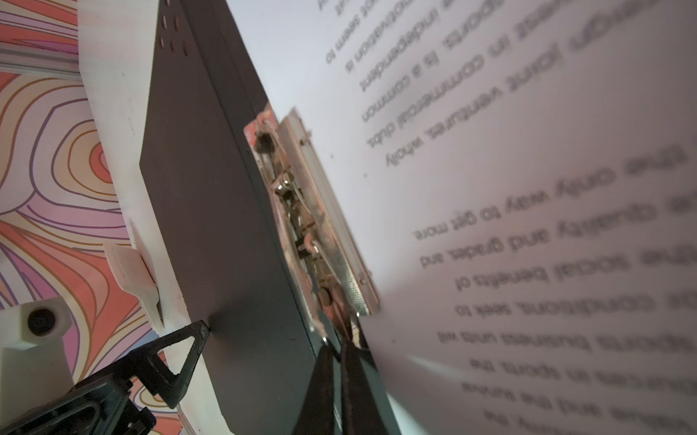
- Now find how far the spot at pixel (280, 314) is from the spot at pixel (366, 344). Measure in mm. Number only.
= 57
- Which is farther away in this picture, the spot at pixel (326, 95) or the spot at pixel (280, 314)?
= spot at pixel (280, 314)
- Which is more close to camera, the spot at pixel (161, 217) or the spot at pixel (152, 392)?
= spot at pixel (152, 392)
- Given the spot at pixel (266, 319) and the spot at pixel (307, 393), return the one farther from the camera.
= spot at pixel (266, 319)
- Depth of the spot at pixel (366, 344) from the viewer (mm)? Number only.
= 98
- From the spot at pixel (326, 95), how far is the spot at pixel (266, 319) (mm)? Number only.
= 123
